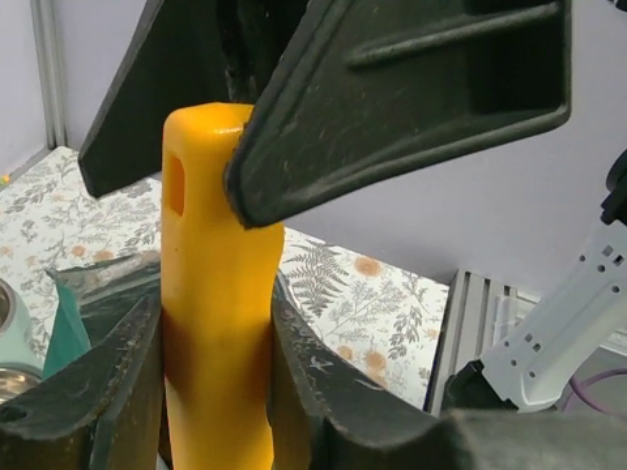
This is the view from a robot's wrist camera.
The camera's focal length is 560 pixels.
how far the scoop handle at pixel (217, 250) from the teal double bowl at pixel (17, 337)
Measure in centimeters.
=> Roughly 58.7 cm in a straight line.
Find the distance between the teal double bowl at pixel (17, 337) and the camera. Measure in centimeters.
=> About 59.4 cm from the camera.
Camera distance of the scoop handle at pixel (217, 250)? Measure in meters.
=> The depth is 0.114 m.
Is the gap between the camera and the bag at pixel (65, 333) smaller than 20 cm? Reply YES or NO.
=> NO
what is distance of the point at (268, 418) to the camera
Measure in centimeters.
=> I'd estimate 13.4 cm.
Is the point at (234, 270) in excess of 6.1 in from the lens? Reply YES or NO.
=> NO
